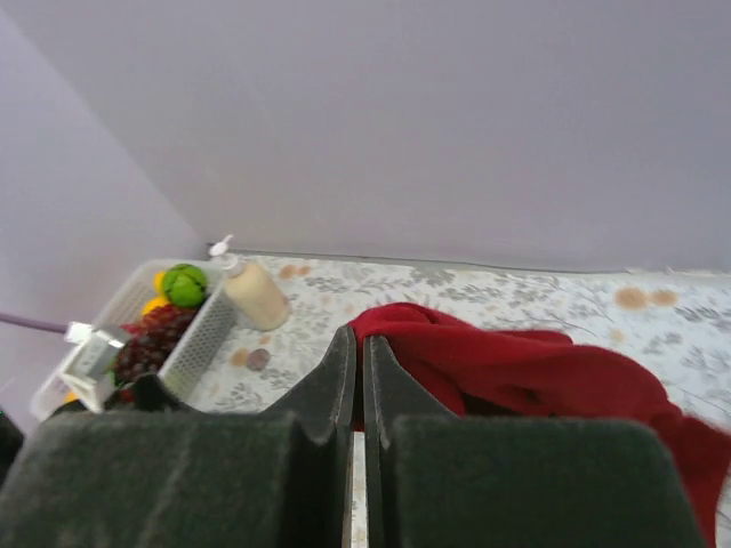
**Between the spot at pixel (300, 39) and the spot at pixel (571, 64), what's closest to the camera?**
spot at pixel (571, 64)

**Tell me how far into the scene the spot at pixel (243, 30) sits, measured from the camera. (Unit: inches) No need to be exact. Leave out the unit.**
24

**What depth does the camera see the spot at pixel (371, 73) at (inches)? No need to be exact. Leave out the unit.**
23

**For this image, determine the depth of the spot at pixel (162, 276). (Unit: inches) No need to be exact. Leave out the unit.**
32

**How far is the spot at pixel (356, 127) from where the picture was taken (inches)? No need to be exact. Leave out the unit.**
26

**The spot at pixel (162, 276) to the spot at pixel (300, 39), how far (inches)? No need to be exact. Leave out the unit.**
19

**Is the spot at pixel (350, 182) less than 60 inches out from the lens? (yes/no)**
yes

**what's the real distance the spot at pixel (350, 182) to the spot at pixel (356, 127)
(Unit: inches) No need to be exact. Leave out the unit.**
4

